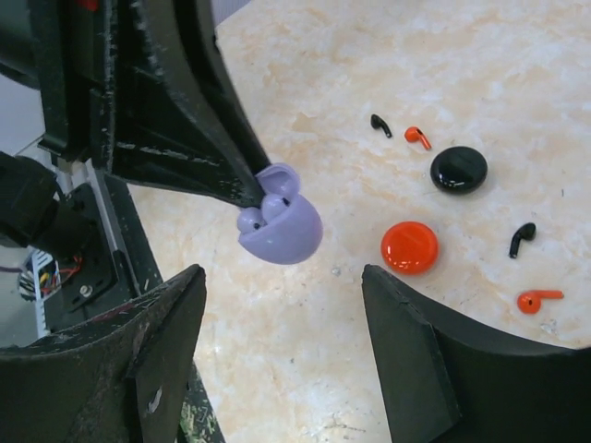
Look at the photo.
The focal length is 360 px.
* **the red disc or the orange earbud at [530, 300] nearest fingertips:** The red disc.
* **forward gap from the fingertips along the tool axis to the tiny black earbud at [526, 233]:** 101 millimetres.
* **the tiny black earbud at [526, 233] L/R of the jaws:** Right.
